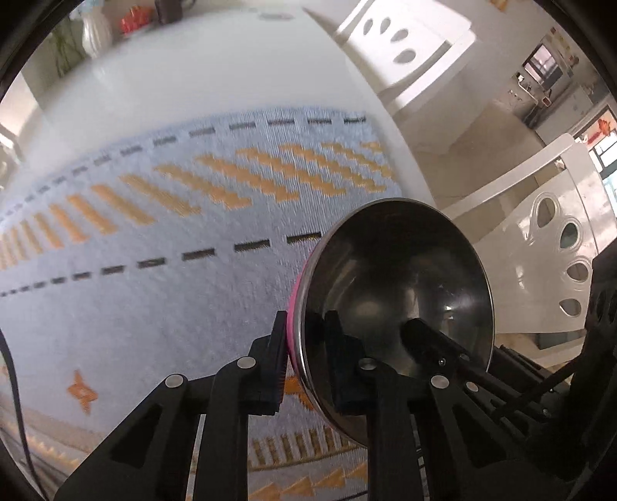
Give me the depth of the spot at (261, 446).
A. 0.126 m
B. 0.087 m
A
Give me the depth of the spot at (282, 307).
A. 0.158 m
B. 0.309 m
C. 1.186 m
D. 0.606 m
A
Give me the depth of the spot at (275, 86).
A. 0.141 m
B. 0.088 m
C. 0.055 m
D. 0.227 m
D
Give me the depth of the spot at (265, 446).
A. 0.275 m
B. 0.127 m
B
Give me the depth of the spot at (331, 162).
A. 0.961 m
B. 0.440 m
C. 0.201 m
C
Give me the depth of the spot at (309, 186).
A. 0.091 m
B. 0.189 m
B
